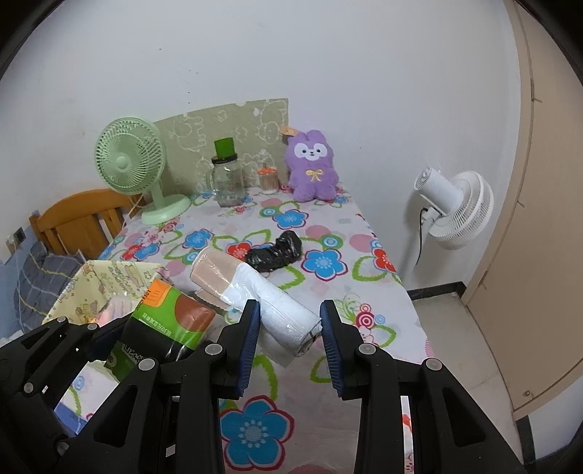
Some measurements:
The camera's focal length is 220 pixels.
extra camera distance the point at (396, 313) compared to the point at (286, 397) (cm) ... 8
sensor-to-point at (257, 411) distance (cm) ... 20
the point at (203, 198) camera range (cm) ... 66
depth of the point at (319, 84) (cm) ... 51
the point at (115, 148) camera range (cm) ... 37
